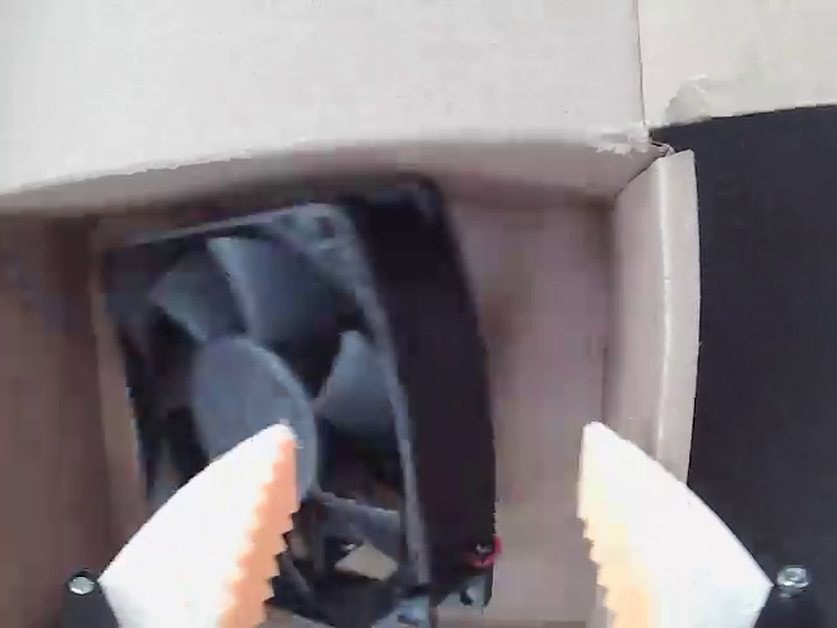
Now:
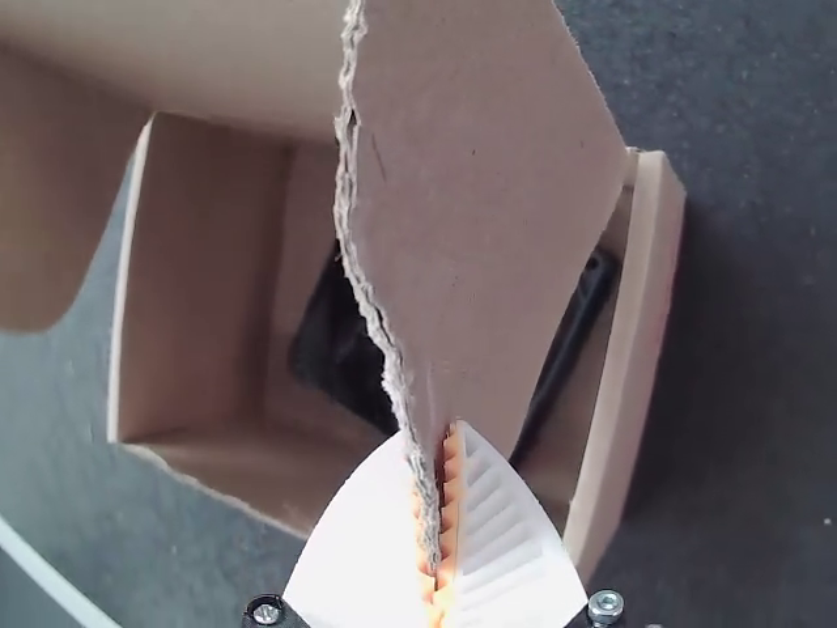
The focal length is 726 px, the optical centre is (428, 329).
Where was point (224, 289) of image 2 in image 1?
[45, 444]
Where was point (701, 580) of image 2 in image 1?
out of view
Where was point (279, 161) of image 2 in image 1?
[78, 256]
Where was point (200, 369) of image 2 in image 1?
[44, 553]
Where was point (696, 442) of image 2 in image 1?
hidden
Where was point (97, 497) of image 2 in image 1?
out of view
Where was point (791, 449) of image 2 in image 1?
[801, 501]
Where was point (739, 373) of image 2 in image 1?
[729, 430]
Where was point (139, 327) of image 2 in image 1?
out of view
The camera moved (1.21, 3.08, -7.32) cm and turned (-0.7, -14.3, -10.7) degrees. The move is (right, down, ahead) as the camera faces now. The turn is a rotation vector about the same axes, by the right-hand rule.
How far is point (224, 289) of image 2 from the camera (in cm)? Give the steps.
In image 1: (45, 444)
Lens distortion: too large to triangulate
Estimated depth ≈ 28.2 cm
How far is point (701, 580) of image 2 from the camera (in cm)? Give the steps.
In image 1: out of view, so can't triangulate
Estimated depth ≈ 24.1 cm
